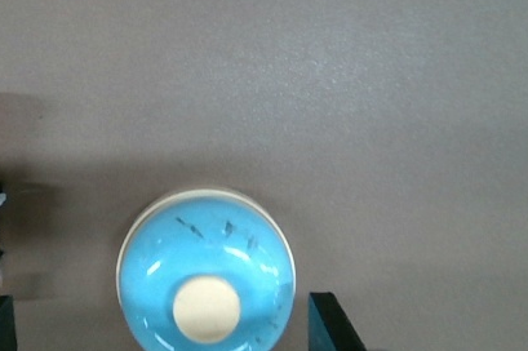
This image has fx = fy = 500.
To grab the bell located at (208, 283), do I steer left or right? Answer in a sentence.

To center on the bell located at (208, 283), the arm must translate right.

